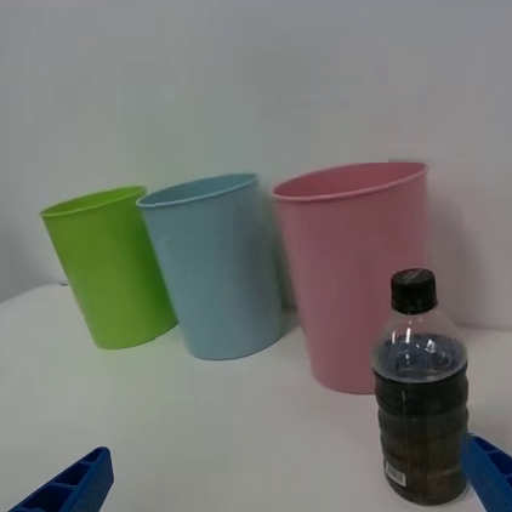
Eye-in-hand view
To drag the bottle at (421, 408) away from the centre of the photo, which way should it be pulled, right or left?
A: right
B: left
A
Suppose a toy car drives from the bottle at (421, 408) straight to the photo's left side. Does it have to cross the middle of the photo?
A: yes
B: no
A
